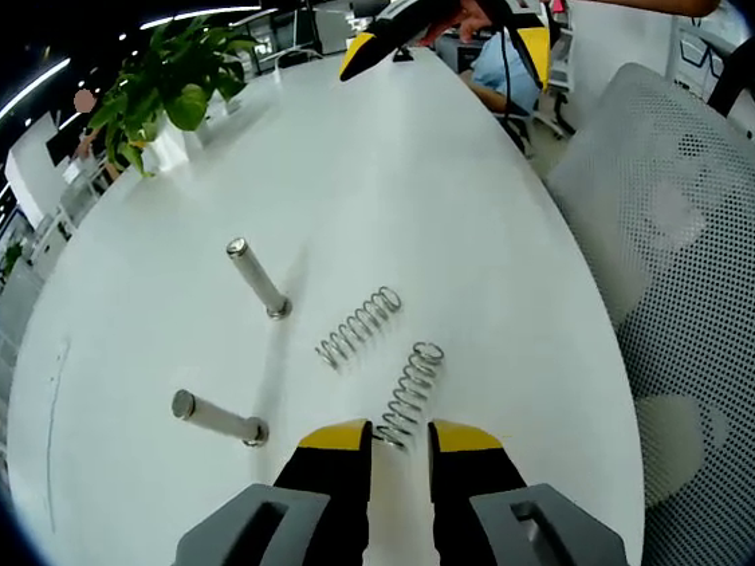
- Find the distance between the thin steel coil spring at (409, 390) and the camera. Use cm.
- 13.5 cm
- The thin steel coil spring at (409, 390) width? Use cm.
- 1.8 cm
